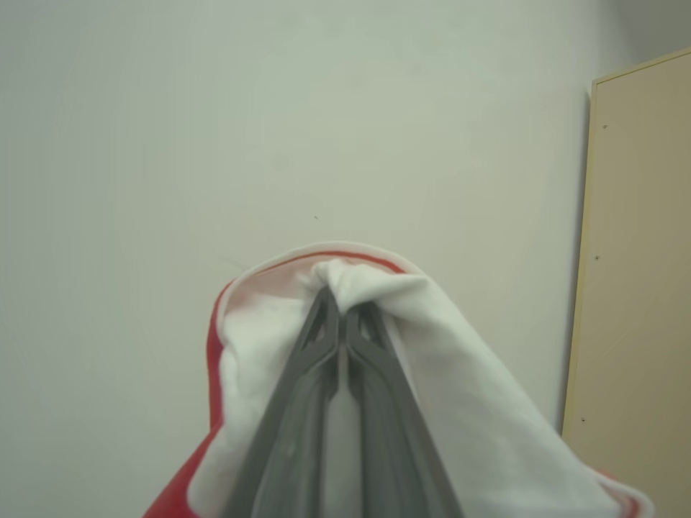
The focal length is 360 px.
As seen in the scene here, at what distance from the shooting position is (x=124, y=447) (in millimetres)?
335

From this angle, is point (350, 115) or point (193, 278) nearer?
point (193, 278)

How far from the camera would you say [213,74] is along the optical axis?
388mm

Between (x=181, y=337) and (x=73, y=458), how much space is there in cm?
14.6

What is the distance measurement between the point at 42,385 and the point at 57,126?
0.776 feet

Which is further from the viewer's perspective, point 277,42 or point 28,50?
point 277,42

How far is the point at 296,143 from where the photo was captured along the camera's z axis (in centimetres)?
43.1

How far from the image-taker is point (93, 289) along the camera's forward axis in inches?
13.23

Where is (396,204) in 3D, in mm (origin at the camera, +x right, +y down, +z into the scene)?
(72, -76, 498)

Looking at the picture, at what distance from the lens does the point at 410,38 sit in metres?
0.524

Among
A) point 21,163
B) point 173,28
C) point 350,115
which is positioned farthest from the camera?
point 350,115

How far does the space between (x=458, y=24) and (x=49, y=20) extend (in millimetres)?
533

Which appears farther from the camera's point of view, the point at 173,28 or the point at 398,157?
the point at 398,157

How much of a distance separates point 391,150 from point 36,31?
15.19 inches

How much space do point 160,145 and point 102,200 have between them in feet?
0.252

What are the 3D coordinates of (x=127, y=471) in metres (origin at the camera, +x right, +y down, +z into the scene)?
(-0.217, 0.211, 0.334)

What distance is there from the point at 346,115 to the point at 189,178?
21.1 cm

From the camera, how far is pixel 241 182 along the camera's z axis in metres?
0.399

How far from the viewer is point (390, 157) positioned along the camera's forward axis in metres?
0.496

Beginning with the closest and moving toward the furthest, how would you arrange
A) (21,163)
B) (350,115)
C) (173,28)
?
(21,163) < (173,28) < (350,115)

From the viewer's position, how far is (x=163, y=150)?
36.7cm

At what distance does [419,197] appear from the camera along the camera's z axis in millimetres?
518

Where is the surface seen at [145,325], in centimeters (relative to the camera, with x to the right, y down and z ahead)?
(-20.0, 6.7, 35.2)
